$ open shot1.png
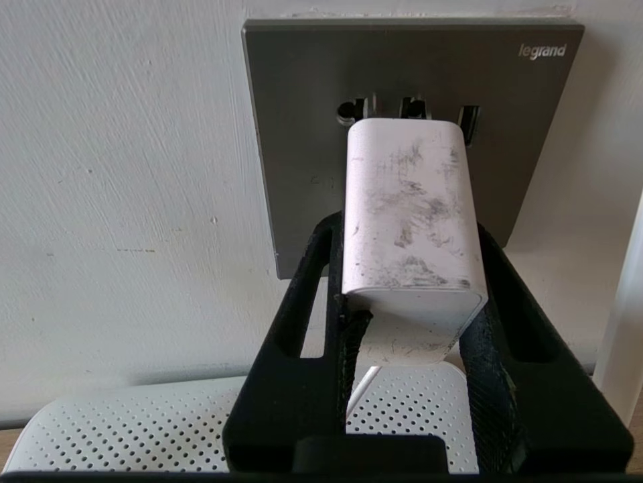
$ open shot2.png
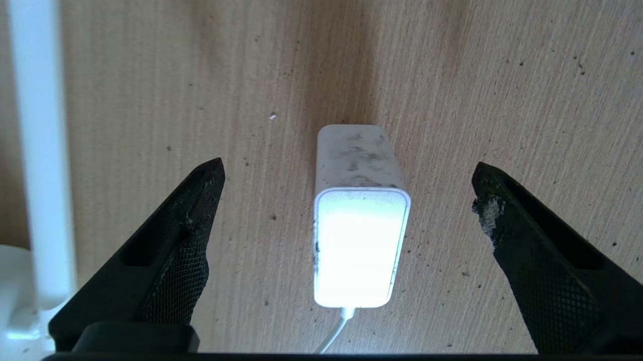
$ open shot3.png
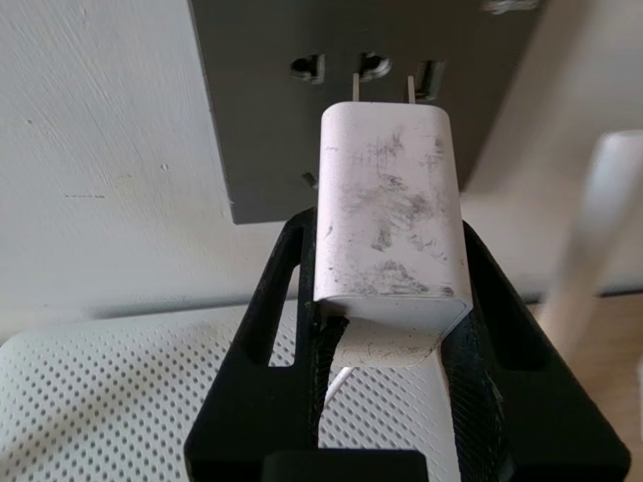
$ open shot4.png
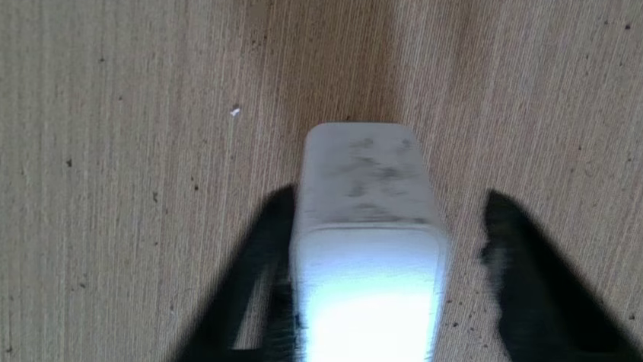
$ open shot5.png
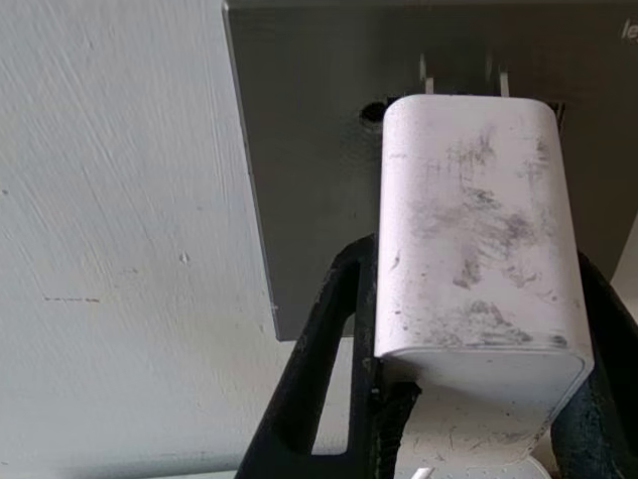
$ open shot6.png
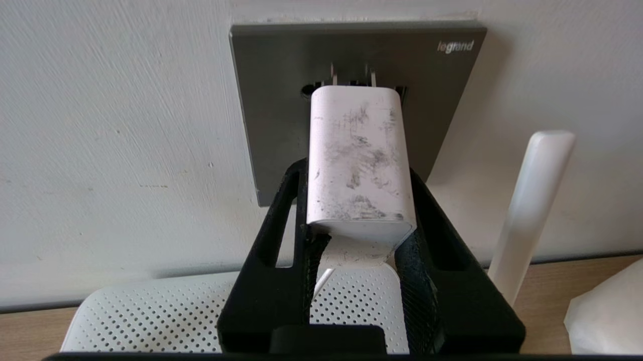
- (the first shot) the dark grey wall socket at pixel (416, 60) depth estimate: 11.4 centimeters.
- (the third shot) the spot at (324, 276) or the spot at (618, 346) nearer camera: The spot at (324, 276).
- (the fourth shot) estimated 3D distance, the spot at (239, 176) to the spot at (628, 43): 13.1 centimeters.
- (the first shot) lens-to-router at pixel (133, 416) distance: 20.8 centimeters.
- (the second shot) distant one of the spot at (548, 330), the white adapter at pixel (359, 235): The white adapter at pixel (359, 235).
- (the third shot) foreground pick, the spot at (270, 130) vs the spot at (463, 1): The spot at (463, 1).
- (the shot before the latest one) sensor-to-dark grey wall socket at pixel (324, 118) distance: 13.1 centimeters.
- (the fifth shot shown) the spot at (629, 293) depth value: 17.9 centimeters.
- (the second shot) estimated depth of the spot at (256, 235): 18.2 centimeters.
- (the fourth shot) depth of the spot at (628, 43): 15.2 centimeters.
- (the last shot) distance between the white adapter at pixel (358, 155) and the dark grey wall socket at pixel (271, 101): 4.5 centimeters.
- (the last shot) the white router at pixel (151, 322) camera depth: 20.0 centimeters.
